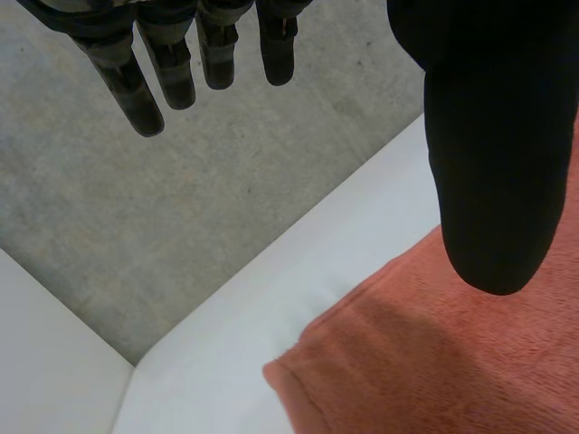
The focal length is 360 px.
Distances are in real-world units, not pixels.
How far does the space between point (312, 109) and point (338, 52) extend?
0.11 metres

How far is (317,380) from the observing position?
274 mm

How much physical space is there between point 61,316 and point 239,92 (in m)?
0.46

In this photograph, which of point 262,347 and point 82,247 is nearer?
point 262,347

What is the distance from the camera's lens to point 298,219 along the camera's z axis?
66.6 centimetres

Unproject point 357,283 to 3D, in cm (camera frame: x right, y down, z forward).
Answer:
(6.7, 6.3, 35.1)

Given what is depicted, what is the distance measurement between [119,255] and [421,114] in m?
0.62

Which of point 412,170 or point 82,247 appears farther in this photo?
point 82,247

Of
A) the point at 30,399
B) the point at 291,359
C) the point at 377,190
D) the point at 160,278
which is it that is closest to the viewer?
the point at 291,359

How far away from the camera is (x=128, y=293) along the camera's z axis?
2.018 feet

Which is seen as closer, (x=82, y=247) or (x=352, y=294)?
(x=352, y=294)

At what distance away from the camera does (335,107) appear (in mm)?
654

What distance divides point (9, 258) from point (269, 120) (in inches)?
18.62

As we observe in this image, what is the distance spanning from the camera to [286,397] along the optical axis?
28.2 cm

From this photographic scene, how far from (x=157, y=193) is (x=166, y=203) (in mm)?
23

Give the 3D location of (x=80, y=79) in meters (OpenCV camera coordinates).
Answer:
(-0.329, -0.222, 0.553)

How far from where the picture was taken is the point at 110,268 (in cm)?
60.3

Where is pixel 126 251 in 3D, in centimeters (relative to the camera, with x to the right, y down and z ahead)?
(-28.1, 5.4, 60.5)

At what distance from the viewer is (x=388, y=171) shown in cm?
55.6

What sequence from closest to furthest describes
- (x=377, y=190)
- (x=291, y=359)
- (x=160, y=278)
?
(x=291, y=359) → (x=377, y=190) → (x=160, y=278)

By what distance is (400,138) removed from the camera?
2.164 feet

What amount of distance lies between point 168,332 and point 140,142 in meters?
0.34

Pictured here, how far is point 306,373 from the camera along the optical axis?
0.29 m
